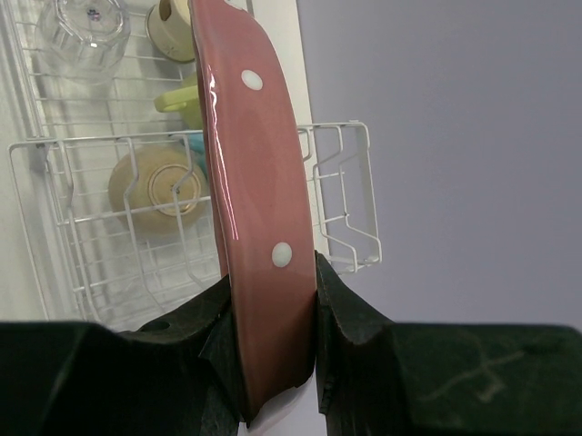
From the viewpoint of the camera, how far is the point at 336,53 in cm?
58.9

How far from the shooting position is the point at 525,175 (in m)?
0.40

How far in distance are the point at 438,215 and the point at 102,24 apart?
45.2 centimetres

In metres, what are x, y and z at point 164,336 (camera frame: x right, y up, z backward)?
(-0.024, -0.022, -0.064)

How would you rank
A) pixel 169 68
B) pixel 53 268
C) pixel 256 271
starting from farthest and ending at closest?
pixel 169 68
pixel 53 268
pixel 256 271

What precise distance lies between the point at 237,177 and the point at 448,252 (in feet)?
1.53

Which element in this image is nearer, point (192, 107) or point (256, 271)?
point (256, 271)

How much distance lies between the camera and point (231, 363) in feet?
0.29

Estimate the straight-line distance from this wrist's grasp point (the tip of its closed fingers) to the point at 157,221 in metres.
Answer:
0.29

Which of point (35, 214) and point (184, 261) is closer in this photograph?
point (35, 214)

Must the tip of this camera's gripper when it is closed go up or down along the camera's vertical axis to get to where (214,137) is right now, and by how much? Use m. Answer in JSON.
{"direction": "up", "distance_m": 0.038}

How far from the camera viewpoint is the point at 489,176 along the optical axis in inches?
17.02

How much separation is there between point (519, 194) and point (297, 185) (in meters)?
0.40

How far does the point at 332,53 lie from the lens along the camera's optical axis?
597 millimetres

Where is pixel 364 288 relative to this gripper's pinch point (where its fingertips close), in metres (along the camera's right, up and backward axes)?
(0.123, -0.110, -0.488)

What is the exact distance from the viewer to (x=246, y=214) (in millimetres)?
91

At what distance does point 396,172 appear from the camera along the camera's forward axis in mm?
540

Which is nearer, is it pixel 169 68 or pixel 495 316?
pixel 495 316

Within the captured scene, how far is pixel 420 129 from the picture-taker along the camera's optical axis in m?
0.49

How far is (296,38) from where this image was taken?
63.4cm

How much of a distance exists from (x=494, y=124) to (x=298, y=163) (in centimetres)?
40.4

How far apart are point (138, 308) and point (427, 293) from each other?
1.351 ft

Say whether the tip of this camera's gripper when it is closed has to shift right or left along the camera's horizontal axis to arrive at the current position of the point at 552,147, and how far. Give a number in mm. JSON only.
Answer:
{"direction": "right", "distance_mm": 276}

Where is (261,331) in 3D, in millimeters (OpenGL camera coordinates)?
(-10, -31, -95)

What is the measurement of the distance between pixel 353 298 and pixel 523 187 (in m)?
0.40

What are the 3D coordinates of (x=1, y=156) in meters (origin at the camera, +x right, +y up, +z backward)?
(-0.329, 0.066, -0.391)

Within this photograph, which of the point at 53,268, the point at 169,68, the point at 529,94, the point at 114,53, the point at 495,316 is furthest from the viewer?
the point at 169,68
